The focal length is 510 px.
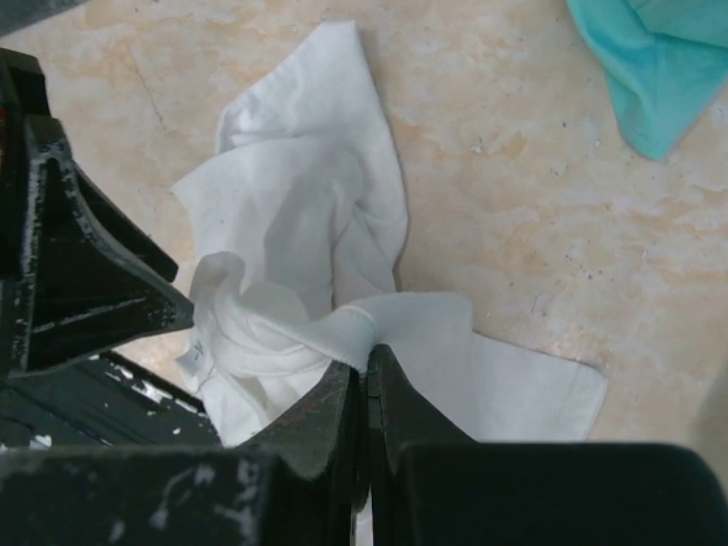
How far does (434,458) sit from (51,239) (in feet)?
0.625

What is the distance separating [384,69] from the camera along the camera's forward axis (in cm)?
38.3

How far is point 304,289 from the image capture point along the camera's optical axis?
332 mm

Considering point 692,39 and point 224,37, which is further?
point 224,37

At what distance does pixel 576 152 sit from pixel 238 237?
25.1cm

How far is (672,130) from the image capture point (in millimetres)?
330

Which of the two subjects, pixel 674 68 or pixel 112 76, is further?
pixel 112 76

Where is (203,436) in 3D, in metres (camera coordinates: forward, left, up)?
(0.403, 0.127, -0.129)

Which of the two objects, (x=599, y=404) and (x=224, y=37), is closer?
(x=599, y=404)

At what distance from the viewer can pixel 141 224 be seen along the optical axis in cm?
41.7

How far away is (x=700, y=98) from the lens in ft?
1.084

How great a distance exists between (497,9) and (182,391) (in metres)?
0.377

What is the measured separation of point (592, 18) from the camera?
32.1cm

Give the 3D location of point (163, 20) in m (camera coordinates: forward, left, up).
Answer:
(0.416, 0.162, 0.204)

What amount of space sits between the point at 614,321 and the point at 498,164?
0.139m

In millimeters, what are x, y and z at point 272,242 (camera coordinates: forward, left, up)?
(332, 59, 20)

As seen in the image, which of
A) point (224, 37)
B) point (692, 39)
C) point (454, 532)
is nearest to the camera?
point (454, 532)

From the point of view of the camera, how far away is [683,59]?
0.326 meters

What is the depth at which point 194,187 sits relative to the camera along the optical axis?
0.390m

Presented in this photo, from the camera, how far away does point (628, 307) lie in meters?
0.349

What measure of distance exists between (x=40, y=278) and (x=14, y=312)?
0.60 inches

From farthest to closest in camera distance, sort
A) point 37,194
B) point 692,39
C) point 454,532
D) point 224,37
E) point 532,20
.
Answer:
point 224,37 > point 532,20 > point 692,39 > point 37,194 > point 454,532

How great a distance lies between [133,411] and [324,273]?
0.208m
